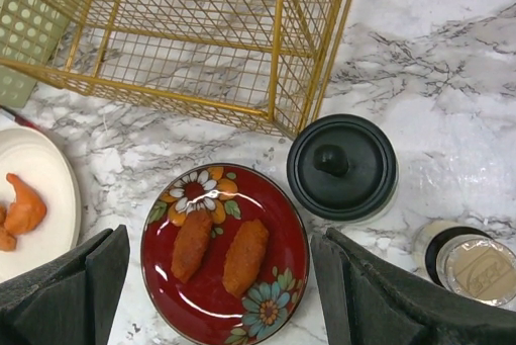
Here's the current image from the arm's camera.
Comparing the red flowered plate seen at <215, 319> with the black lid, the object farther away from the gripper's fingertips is the red flowered plate.
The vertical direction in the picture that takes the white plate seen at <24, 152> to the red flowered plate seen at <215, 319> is down.
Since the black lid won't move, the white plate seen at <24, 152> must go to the right in the image to meet it.
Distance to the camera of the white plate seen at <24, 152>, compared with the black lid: farther.
